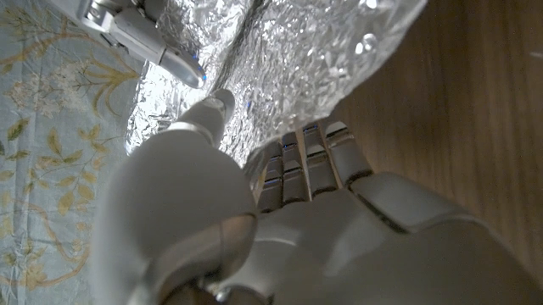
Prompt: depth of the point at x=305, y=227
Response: Approx. 6.5 centimetres

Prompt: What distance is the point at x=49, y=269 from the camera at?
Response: Approx. 35.9 centimetres

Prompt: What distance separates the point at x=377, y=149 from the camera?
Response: Approx. 19.7 centimetres

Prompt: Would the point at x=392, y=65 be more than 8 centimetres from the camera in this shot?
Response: Yes

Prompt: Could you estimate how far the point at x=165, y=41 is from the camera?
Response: Approx. 13.3 centimetres

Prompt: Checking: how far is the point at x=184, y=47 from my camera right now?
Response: Approx. 14.3 centimetres

